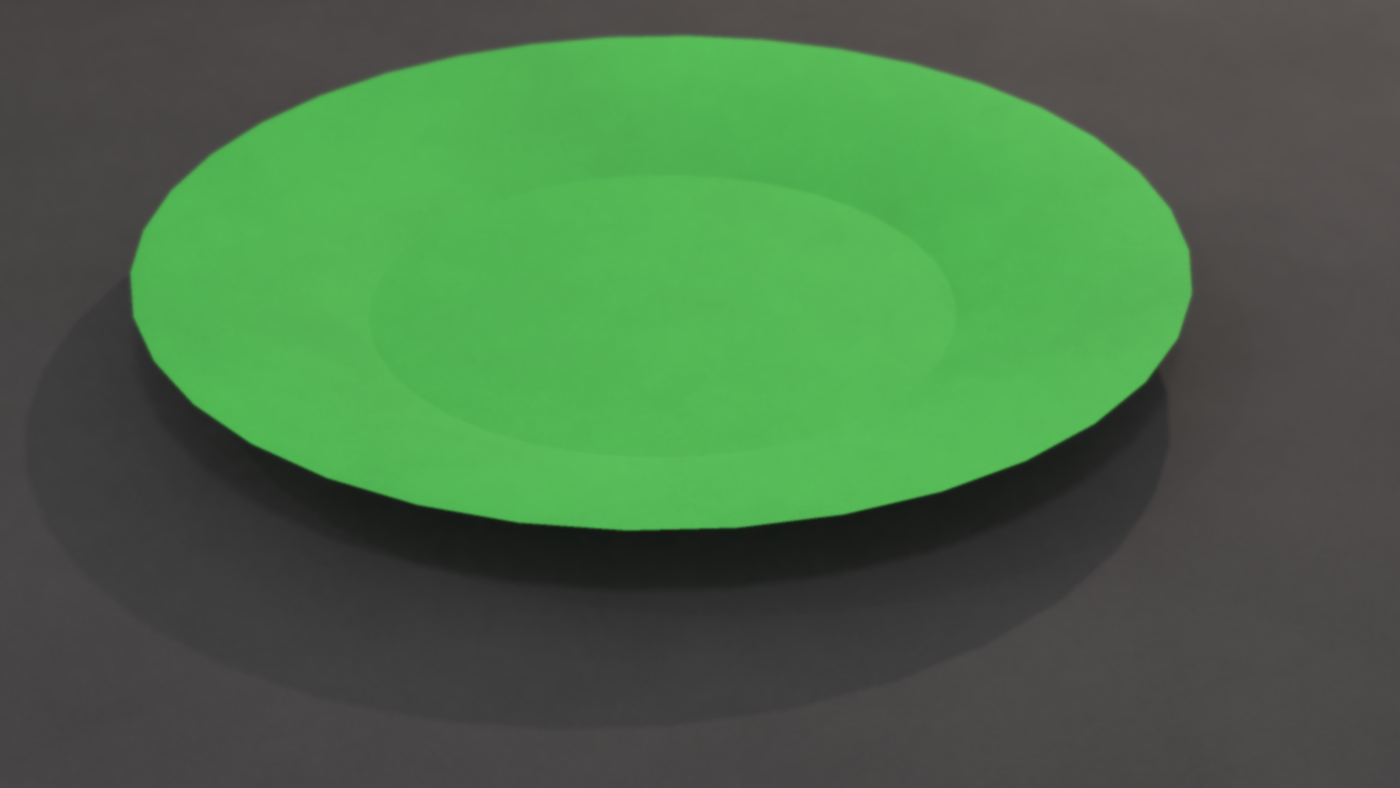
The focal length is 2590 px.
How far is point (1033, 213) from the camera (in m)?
0.47
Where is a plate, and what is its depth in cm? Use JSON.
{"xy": [661, 283], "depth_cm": 46.8}
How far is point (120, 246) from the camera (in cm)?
48.9
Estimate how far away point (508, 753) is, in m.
0.36
